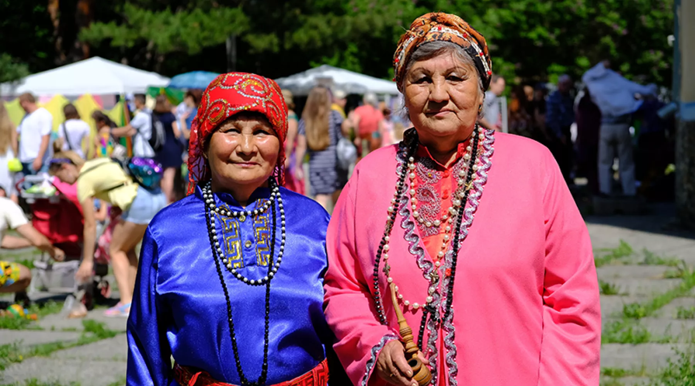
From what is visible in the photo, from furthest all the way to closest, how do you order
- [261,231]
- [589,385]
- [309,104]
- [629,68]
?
[629,68] > [309,104] > [261,231] > [589,385]

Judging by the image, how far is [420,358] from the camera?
2.39 meters

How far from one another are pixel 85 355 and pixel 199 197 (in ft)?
10.8

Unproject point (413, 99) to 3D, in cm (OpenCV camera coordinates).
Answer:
(20, -28, 254)

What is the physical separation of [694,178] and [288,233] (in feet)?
27.0

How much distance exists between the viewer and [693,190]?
991cm

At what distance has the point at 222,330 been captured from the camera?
2.70 m

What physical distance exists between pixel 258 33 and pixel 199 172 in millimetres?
20473

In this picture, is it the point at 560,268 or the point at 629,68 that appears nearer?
the point at 560,268

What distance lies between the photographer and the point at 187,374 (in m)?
2.75

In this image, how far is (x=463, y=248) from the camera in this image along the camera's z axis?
96.3 inches

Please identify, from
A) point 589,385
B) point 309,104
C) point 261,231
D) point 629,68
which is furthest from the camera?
point 629,68

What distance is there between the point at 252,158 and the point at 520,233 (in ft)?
3.01

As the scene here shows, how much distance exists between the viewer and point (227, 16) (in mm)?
22078

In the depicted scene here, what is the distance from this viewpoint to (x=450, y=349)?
8.05 ft

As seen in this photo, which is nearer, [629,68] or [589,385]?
[589,385]

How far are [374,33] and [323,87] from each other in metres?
13.6

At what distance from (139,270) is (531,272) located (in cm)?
128

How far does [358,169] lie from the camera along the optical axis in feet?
8.89

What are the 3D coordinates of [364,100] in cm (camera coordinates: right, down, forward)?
(36, -192, 1767)

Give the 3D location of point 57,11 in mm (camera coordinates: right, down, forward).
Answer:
(-8490, -5327, 24750)

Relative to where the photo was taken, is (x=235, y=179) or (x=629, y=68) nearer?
(x=235, y=179)

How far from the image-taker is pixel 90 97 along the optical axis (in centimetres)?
1759
